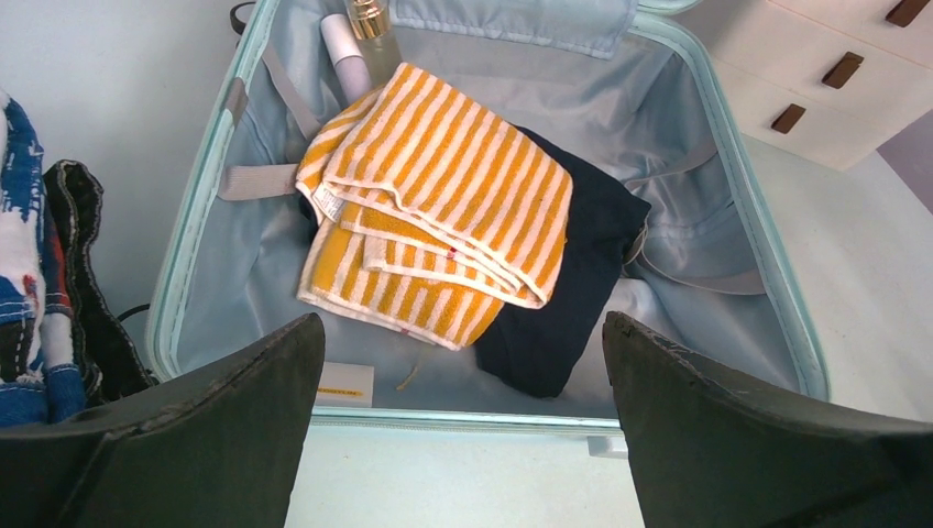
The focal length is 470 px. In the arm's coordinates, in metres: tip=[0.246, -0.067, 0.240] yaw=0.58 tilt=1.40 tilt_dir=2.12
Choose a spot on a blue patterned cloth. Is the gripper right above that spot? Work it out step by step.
Blue patterned cloth: pixel (40, 376)
Where the gripper would land: (417, 407)
Offset right in the picture ≈ -0.156 m
Offset up in the picture ≈ -0.004 m
Picture right, in the arm's axes = (cos(yaw), sin(yaw)) = (cos(0.58), sin(0.58)) = (0.836, 0.548)
Picture up, in the arm's axes = (-sin(yaw), cos(yaw)) = (-0.548, 0.836)
Move = offset right × picture right + offset up × picture up = -0.156 × (0.836, 0.548) + (-0.004) × (-0.548, 0.836) = (-0.128, -0.089) m
Goal = tip + move = (0.246, -0.067) + (-0.128, -0.089) = (0.118, -0.156) m
Length of the move = √((-0.128)² + (-0.089)²) = 0.156 m
Lined up (within 0.02 m)? 0.156 ≥ 0.02, so no
